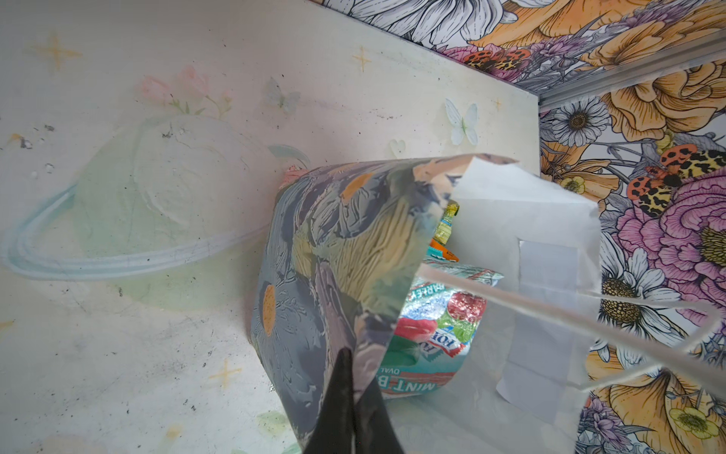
Which is nearer to us in this shot, point (x=323, y=126) or point (x=656, y=423)? -> Point (x=323, y=126)
Which is nearer to us in this shot, point (x=273, y=58) or point (x=531, y=177)? -> Point (x=531, y=177)
Is it more than 4 inches from the camera to point (x=105, y=353)? (yes/no) -> Yes
What's the z-distance of point (x=163, y=53) from the camera in inches? Roughly is fine. Write numbers in words. -> Ten inches
Please report the distance between the lens and point (x=93, y=345). (Unit: inches) Roughly is fine. Write numbers in words. -> Nine inches
